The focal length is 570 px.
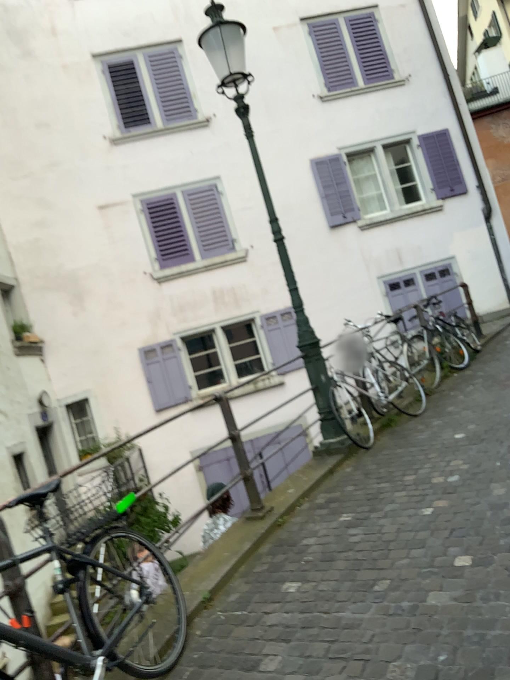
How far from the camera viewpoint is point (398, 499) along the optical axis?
3.77 m

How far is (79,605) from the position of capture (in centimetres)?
236

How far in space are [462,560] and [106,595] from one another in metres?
1.70

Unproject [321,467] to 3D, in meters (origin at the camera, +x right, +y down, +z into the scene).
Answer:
(0.57, 1.12, 4.95)

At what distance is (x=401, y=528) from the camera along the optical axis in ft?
10.9

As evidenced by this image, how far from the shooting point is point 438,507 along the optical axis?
3.46 meters

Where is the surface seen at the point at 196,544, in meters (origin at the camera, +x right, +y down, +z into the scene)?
(-0.41, 1.42, 3.92)

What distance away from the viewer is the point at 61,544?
2.48m

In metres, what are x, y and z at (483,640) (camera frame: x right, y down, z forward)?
(0.88, 1.17, 2.21)

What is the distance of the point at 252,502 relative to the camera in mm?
4242

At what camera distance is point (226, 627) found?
2842mm

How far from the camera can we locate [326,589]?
289 cm

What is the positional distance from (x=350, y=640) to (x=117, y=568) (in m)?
1.11

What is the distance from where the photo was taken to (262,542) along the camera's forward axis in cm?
372
